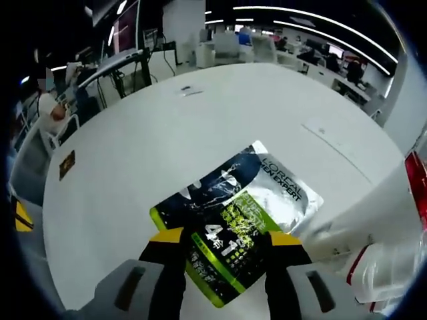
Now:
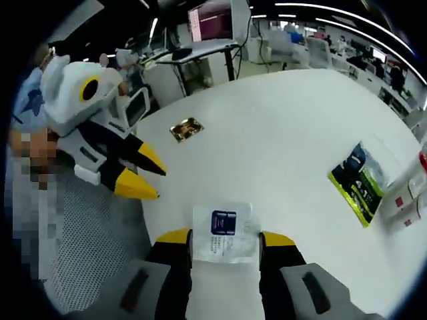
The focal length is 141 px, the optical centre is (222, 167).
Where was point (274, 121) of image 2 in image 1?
[126, 142]
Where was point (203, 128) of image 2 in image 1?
[74, 162]
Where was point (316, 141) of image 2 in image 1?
[163, 162]
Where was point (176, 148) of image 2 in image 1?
[58, 185]
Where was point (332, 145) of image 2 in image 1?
[190, 164]
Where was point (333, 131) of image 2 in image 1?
[208, 137]
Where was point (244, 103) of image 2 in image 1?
[114, 124]
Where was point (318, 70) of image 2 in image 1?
[246, 63]
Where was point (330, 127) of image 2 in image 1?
[204, 133]
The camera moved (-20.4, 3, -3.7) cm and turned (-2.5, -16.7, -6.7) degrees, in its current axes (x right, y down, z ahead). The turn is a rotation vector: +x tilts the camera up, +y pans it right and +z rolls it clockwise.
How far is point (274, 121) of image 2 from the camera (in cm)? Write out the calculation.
Match in image 1: (126, 142)
Lens distortion: too large to triangulate
Estimated depth ≈ 27.1 cm
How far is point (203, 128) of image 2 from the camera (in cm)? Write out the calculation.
Match in image 1: (74, 162)
Lens distortion: too large to triangulate
Estimated depth ≈ 28.7 cm
